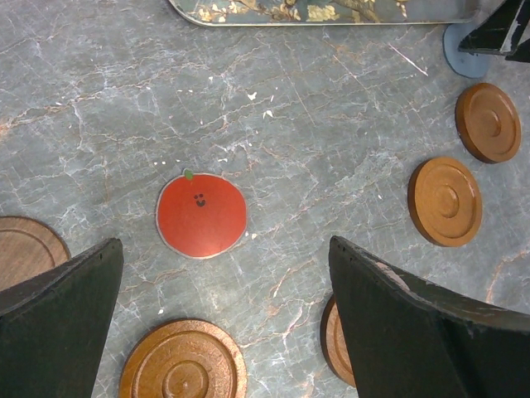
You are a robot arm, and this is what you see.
[request] gripper pushed 7 centimetres where it points... still short of the red coaster at (x=201, y=209)? Format: JSON
[reply] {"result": true}
[request] which way to nudge the arm for the red coaster at (x=201, y=209), left or right
Format: JSON
[reply] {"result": "left"}
